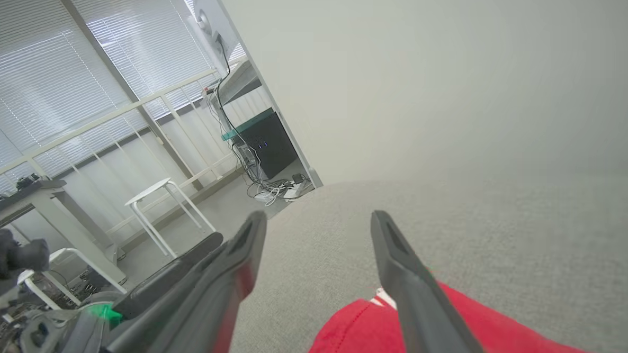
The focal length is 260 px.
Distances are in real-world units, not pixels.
The spot at (310, 6) and the spot at (361, 43) sit about 19.0 cm from each other.
The spot at (433, 46) and the spot at (448, 139) sit about 22.3 cm from each other.
The spot at (321, 262) and the spot at (215, 275) sit about 25.6 cm from each other.
Along the camera's viewing axis, the spot at (310, 6) is 73.8 cm out.
